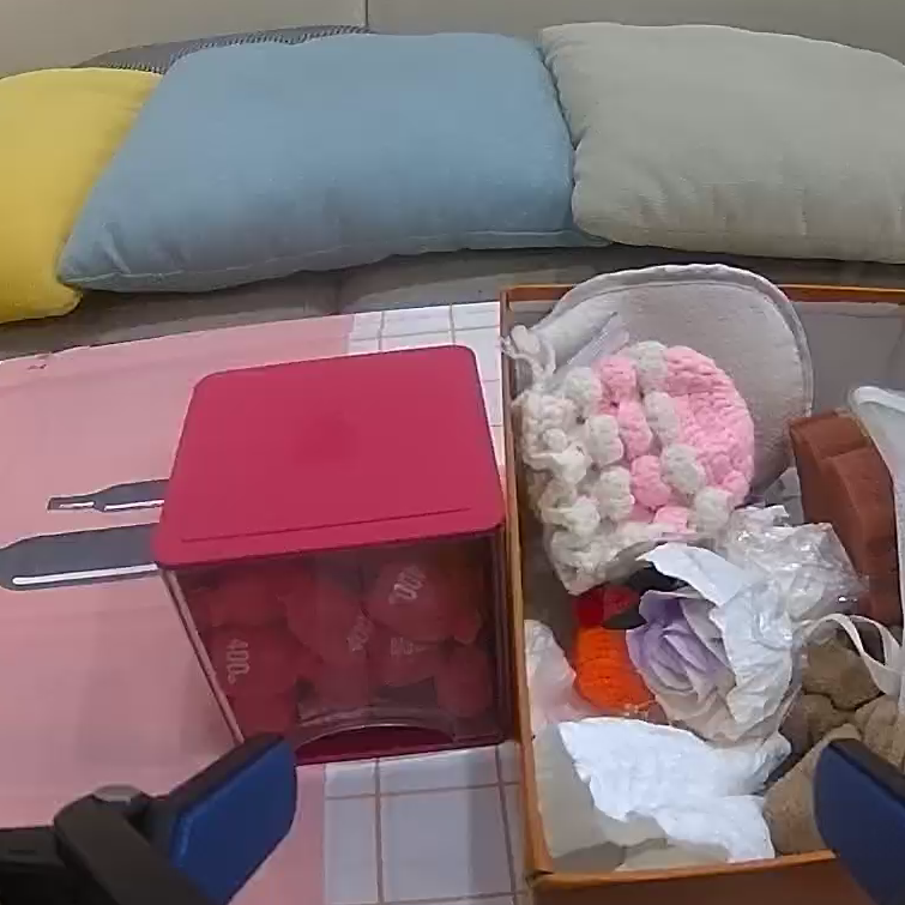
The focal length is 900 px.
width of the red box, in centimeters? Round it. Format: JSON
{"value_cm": 12}
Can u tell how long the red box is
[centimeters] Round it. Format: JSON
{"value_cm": 16}
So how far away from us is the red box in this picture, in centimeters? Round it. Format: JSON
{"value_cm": 28}
